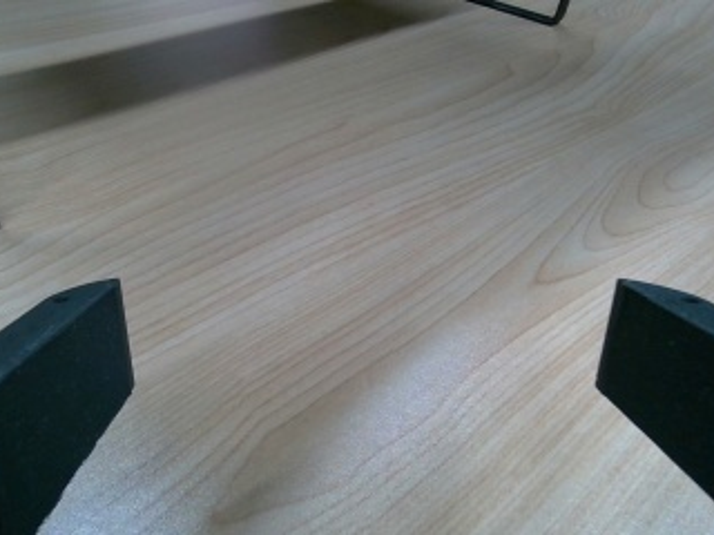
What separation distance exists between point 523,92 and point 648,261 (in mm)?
188

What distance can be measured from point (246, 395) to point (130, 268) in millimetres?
88

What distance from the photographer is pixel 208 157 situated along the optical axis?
284mm

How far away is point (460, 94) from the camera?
371 mm

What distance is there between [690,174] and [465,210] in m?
0.15

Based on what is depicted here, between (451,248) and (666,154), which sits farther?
(666,154)

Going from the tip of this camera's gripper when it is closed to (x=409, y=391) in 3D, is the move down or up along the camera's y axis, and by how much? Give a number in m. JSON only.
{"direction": "down", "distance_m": 0.038}

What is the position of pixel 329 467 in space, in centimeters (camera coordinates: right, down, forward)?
(-1.0, 6.5, 15.8)

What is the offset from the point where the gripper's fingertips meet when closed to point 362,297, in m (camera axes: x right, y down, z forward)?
(0.002, 0.006, 0.100)

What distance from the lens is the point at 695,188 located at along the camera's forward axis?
0.30 meters

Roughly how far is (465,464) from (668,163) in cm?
25.9

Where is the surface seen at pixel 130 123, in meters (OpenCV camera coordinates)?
(-0.149, -0.095, 0.305)

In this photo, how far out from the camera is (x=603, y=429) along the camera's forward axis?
0.590ft

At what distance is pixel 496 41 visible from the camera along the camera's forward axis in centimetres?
46.0

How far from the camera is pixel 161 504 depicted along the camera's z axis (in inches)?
5.64

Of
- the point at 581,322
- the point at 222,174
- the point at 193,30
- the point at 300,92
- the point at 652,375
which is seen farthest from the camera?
the point at 193,30

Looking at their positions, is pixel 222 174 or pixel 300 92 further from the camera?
pixel 300 92

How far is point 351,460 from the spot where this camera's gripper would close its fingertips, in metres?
0.07

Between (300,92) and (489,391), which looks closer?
(489,391)

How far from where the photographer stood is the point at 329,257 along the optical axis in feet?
0.76

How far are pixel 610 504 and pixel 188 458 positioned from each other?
13.6 centimetres

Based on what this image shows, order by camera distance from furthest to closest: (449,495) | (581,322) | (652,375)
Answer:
(581,322), (449,495), (652,375)

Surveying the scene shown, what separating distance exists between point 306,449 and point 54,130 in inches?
10.41

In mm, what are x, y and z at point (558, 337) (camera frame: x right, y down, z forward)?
(83, 29, 209)

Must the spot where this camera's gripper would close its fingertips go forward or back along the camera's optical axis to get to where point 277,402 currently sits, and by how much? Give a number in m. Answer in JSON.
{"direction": "forward", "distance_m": 0.059}

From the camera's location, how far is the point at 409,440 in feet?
0.55

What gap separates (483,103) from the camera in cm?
36.3
